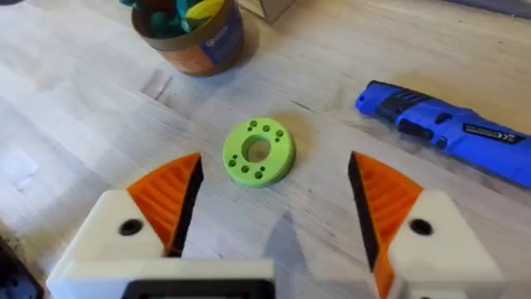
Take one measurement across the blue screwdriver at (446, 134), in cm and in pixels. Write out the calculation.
Real span ≈ 4.9 cm
Edges: (439, 151), (459, 106)
Span in pixels = √((459 - 439)² + (151 - 106)²) = 49 px
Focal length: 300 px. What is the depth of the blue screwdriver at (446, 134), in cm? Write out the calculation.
Distance = focal length · real span / span in pixels = 300 · 4.9 / 49 = 30.0 cm
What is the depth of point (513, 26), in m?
0.367
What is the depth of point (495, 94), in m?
0.342
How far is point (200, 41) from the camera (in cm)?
37.9
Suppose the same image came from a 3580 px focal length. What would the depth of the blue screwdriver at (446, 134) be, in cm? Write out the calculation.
Distance = focal length · real span / span in pixels = 3580 · 4.9 / 49 = 358.0 cm
